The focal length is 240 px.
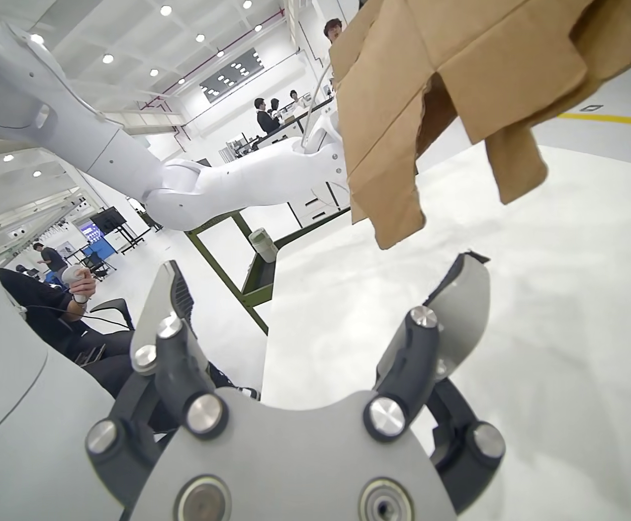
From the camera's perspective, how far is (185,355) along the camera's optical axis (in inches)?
2.87

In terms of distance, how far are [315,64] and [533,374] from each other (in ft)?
22.683

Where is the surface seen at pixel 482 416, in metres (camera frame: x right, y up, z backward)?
(0.138, -0.131, -0.203)

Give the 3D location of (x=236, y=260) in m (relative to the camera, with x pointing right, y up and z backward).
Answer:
(-0.820, -0.018, -2.384)

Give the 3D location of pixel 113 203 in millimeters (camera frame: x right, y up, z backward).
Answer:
(-4239, 1156, -4648)

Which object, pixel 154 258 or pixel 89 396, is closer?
pixel 89 396

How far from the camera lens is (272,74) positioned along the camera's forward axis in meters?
5.204

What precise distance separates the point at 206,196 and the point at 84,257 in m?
5.196

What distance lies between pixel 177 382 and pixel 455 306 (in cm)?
8.9

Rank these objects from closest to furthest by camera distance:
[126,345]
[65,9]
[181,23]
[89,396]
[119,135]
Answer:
[89,396] → [119,135] → [126,345] → [65,9] → [181,23]

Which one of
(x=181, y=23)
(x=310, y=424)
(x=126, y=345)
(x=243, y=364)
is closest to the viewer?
(x=310, y=424)

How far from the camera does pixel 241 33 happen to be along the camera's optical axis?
16.349 feet

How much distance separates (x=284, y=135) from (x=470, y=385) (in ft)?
5.676

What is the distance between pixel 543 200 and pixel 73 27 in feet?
18.492

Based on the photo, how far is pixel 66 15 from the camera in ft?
8.480

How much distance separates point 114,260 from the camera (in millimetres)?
4432

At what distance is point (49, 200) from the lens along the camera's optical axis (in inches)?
157.57

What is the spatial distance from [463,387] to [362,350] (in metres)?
0.114

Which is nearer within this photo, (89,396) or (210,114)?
(89,396)

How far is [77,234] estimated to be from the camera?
4.044 meters

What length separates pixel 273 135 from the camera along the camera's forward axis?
63.81 inches

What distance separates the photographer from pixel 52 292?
0.751m

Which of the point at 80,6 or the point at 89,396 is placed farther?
the point at 80,6
